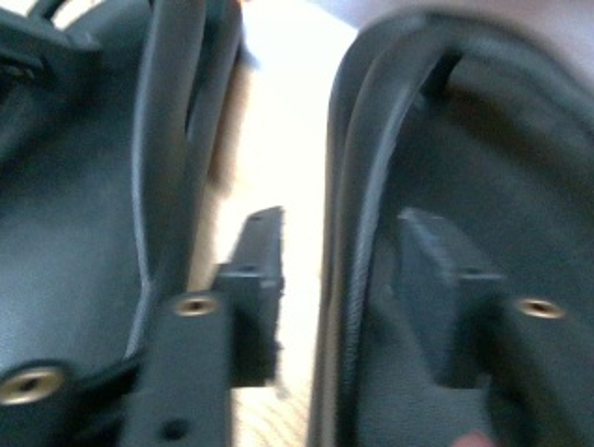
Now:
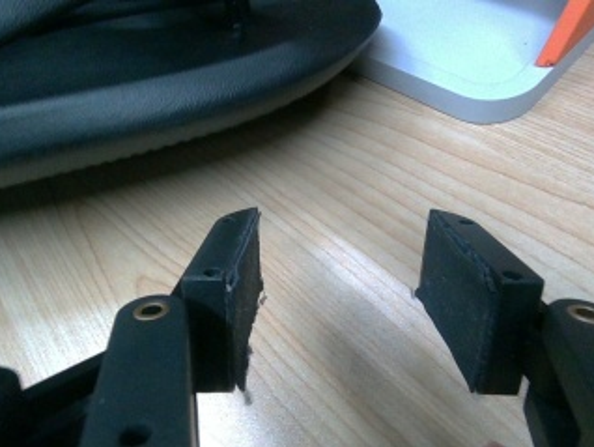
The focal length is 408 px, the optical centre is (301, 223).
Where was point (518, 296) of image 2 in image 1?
on the gripper
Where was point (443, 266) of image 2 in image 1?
on the gripper
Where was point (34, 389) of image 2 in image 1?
on the gripper
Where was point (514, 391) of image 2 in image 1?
on the gripper
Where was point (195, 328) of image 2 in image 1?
on the gripper
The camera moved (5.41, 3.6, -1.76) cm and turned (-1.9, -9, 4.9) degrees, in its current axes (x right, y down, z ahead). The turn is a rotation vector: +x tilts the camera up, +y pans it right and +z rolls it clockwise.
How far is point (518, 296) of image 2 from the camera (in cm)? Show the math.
Same point in image 1: it moves with the camera, so can't triangulate
Depth ≈ 6.8 cm
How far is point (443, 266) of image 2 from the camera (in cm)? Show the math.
Same point in image 1: it moves with the camera, so can't triangulate
Depth ≈ 8.9 cm
